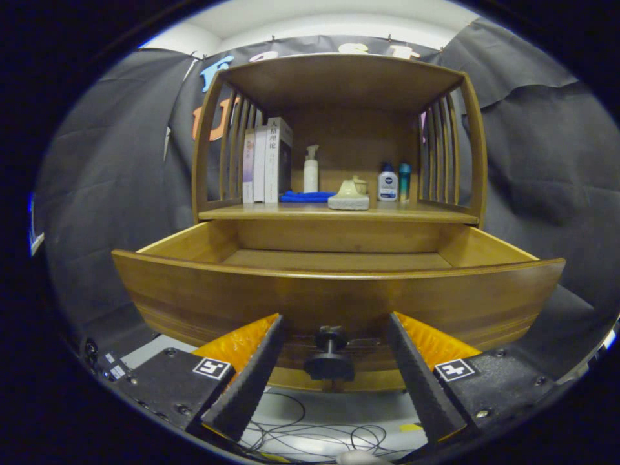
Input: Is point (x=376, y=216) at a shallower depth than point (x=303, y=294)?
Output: No.
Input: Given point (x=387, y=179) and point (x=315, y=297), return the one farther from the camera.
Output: Point (x=387, y=179).
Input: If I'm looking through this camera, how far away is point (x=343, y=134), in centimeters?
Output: 59.4 cm.
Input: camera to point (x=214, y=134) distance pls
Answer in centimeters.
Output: 88.7 cm.
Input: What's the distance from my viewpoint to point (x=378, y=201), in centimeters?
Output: 59.7 cm.
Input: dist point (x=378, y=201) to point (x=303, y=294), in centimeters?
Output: 52.9 cm.
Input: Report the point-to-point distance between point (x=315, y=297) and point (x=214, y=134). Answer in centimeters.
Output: 111.3 cm.
